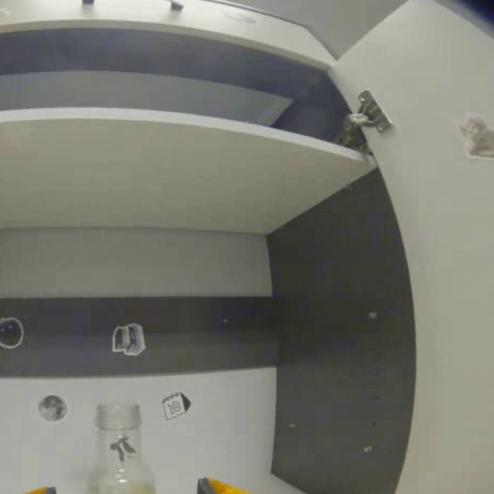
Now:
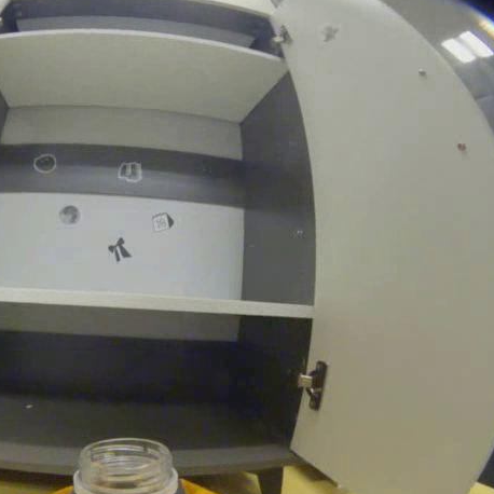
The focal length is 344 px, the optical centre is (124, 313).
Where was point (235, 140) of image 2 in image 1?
[262, 264]
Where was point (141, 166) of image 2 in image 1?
[143, 329]
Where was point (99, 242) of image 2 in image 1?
[97, 442]
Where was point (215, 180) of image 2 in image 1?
[239, 334]
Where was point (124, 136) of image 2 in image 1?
[114, 285]
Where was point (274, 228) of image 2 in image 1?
[318, 418]
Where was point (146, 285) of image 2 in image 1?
[159, 478]
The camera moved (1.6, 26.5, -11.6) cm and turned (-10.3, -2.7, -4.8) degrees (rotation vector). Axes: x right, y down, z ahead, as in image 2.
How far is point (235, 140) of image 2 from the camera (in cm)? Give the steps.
In image 1: (262, 264)
Lens distortion: too large to triangulate
Depth ≈ 62.5 cm
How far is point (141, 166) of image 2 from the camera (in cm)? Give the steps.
In image 1: (143, 329)
Lens distortion: too large to triangulate
Depth ≈ 61.3 cm
